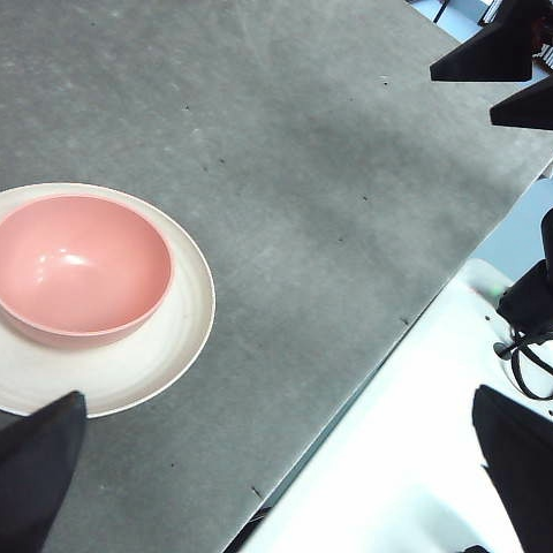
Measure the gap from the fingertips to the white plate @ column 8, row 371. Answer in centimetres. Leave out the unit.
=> 29.2
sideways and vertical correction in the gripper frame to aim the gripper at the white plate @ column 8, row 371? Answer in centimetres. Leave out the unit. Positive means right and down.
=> (-18.2, 11.0)
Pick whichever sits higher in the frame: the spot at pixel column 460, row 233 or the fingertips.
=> the spot at pixel column 460, row 233
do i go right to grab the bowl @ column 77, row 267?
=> no
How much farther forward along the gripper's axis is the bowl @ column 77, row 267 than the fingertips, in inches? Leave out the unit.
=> 11.1
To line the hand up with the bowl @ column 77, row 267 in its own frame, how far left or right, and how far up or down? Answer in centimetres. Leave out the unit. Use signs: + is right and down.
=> (-16.1, 6.6)
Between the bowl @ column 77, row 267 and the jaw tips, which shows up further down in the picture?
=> the jaw tips
